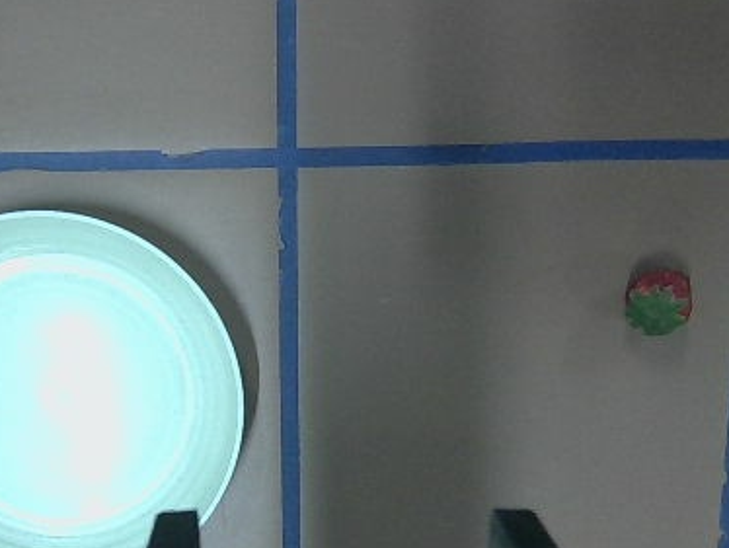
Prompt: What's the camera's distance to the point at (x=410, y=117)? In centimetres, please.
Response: Roughly 46.6 cm from the viewpoint.

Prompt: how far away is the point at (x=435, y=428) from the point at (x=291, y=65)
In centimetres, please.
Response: That's roughly 20.1 cm.

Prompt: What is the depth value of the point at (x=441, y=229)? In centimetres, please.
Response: About 47.4 cm.

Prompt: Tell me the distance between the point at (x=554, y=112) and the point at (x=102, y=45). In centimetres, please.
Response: About 22.6 cm.

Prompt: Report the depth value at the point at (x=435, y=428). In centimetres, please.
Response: Maybe 48.6 cm.

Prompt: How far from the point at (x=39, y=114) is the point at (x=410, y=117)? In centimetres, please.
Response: They're about 18.5 cm apart.

